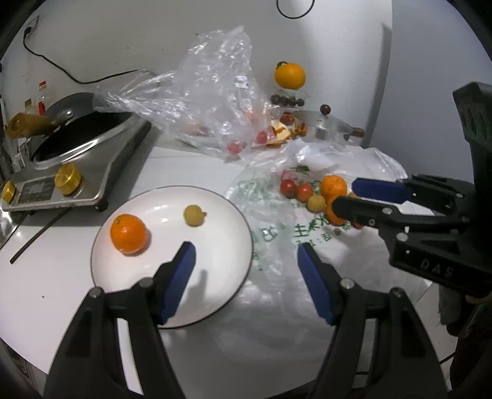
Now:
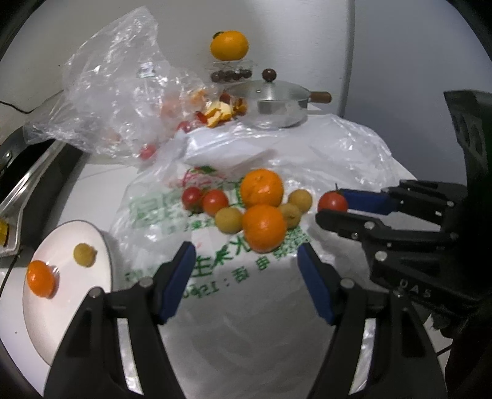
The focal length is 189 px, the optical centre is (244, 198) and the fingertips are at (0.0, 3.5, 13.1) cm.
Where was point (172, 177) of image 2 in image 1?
[274, 170]
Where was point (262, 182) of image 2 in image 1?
[337, 183]
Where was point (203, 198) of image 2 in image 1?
[296, 187]
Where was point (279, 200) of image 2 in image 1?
[345, 195]
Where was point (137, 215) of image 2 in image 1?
[245, 192]
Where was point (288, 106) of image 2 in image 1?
[336, 136]
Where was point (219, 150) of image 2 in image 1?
[314, 158]
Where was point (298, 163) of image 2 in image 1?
[353, 175]
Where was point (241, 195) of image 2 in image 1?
[321, 189]
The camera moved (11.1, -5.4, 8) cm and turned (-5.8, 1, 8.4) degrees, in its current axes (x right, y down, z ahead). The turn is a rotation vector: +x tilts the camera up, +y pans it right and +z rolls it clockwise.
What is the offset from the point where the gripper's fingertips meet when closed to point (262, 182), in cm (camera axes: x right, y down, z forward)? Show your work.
Match in image 1: (337, 183)
Lens distortion: too large to triangulate
Depth by eye ≈ 17.6 cm
Right of the camera = (x − centre x) × depth / focal length = (262 − 244) × 17.6 / 189 = 1.7 cm
Down from the camera = (y − centre y) × depth / focal length = (182 − 198) × 17.6 / 189 = -1.5 cm
Offset = (right, down, depth) − fingertips = (1.7, -1.5, 17.6) − (0.0, 3.5, 13.1) = (1.7, -5.0, 4.5) cm
Between the fingers? no
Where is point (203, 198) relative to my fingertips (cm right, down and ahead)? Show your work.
Match in image 1: (296, 187)
Lens distortion: small
Without the rotation = (296, 187) rotated by (5.8, -1, -8.4) degrees = (290, 160)
Parallax in x = 290 − 203 = 87 px
Pixels from centre = 290 − 244 = 46 px
Depth = (focal length × move right − pixels from centre × move ahead) / parallax = (189 × 11.1 − 46 × 8) / 87 = (2097.9 − 368) / 87 = 1729.9 / 87 = 19.9 cm
Right of the camera = (x − centre x) × depth / focal length = (203 − 244) × 19.9 / 189 = -4.3 cm
Down from the camera = (y − centre y) × depth / focal length = (198 − 198) × 19.9 / 189 = 0.0 cm
Offset = (right, down, depth) − fingertips = (-4.3, 0.0, 19.9) − (0.0, 3.5, 13.1) = (-4.3, -3.5, 6.8) cm
Between the fingers? no
